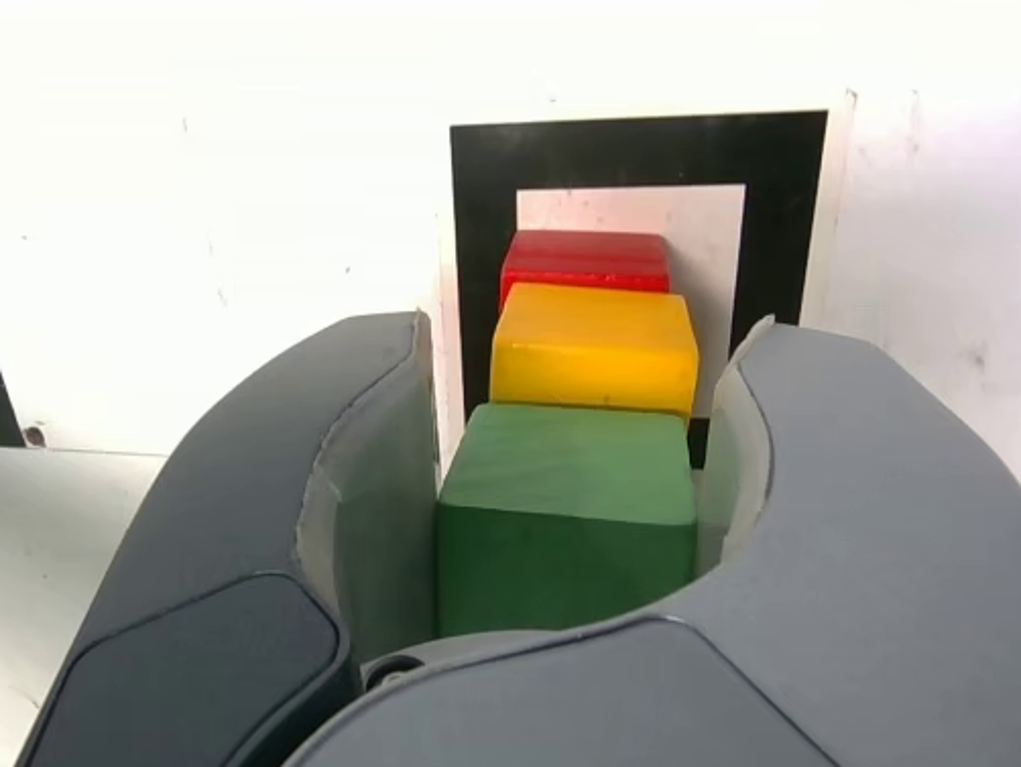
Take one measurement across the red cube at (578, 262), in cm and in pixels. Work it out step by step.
Actual size ≈ 4.3 cm
Endpoints: (502, 268), (667, 256)
Apparent size = sqrt((667 - 502)^2 + (268 - 256)^2) = 165 px
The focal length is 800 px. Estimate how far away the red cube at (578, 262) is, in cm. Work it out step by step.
Depth = focal length * actual size / apparent size = 800 * 4.3 / 165 = 20.8 cm
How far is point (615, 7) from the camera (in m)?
0.20
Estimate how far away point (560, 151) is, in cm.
21.7
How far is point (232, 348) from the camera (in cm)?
26.4
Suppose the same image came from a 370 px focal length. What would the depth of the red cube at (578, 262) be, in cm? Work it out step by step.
Depth = focal length * actual size / apparent size = 370 * 4.3 / 165 = 9.6 cm
